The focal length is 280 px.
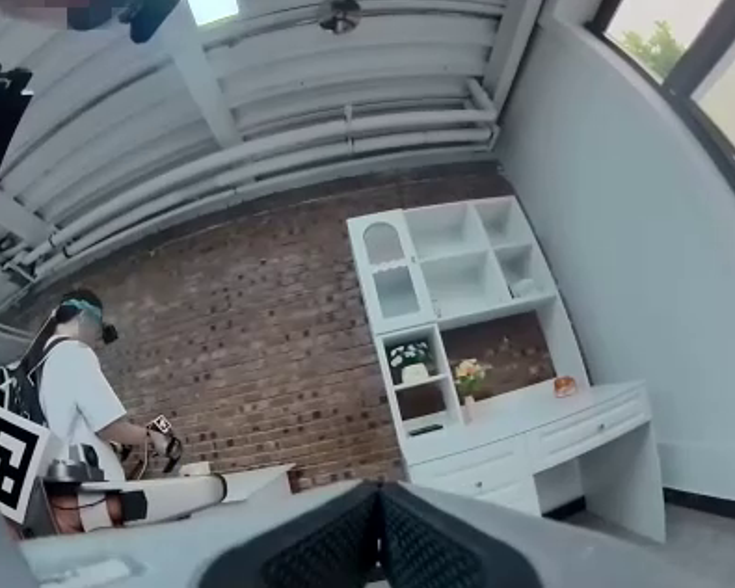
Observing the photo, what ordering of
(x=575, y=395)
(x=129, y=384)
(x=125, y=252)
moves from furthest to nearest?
1. (x=125, y=252)
2. (x=129, y=384)
3. (x=575, y=395)

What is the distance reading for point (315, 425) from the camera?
4.606 feet

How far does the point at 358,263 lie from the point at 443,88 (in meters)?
1.629

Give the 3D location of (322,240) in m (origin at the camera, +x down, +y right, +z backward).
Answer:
(-0.350, -0.292, -1.843)

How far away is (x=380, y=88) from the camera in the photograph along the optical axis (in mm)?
1864

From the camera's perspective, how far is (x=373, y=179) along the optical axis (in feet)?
6.724

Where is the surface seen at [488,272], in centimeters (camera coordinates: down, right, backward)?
(-12.9, 66.0, -147.2)

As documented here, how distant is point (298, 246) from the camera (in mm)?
1832

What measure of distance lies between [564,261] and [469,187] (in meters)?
0.885

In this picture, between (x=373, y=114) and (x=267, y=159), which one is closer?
(x=267, y=159)

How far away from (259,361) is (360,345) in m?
0.597

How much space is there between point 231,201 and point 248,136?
0.494m

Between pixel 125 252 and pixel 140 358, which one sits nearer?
pixel 140 358

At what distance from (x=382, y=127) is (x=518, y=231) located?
1.049 m

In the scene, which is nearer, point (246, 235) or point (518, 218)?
point (518, 218)

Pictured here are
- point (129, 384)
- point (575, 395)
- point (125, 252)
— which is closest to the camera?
point (575, 395)

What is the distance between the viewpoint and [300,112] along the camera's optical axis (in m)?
1.846

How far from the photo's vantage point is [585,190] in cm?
130.2

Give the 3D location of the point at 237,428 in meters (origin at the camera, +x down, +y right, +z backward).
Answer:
(0.743, -0.751, -1.397)

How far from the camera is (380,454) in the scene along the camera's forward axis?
52.46 inches

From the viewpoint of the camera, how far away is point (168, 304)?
5.576 ft

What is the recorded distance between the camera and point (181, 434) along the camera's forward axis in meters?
1.382

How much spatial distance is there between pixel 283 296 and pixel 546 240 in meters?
1.762
